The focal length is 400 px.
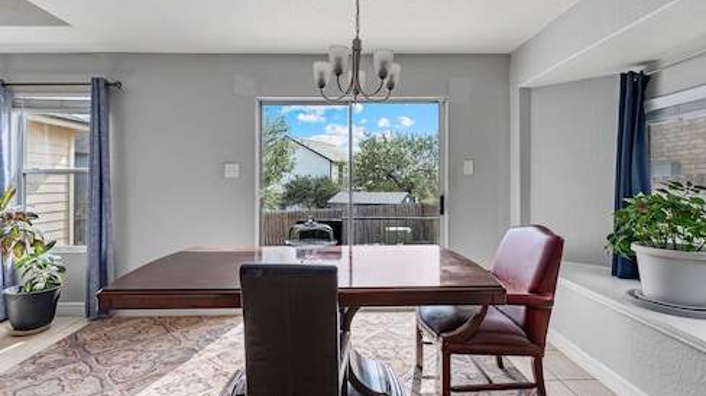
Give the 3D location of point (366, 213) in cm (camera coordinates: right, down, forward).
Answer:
(13, 14, 378)

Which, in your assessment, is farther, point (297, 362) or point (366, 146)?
point (366, 146)

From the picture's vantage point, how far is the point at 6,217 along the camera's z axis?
3219 mm

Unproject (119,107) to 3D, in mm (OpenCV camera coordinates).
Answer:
(-2148, -835, 3580)

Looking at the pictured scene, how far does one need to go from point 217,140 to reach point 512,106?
273 cm

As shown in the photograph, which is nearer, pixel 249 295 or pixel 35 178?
pixel 249 295

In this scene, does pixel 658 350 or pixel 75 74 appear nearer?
pixel 658 350

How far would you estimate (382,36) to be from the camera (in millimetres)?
3168

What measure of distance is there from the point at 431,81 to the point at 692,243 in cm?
227

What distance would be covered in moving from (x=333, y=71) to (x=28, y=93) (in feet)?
10.6

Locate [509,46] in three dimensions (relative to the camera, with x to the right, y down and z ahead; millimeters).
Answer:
(1368, -1325, 3431)

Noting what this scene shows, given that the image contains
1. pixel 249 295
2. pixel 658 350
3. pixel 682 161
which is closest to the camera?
pixel 249 295

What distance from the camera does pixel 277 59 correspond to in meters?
3.60

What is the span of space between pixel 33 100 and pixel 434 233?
393cm

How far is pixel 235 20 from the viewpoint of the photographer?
9.30 feet

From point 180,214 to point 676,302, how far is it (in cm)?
364

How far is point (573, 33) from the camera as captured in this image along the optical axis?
8.58ft

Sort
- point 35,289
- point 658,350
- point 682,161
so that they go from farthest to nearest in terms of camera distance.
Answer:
point 35,289, point 682,161, point 658,350

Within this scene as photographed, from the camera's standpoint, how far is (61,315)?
3623mm

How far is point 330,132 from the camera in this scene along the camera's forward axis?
12.3ft

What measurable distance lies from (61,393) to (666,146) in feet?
13.8

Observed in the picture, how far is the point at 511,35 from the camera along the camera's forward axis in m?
3.16

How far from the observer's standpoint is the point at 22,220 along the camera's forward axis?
326 centimetres
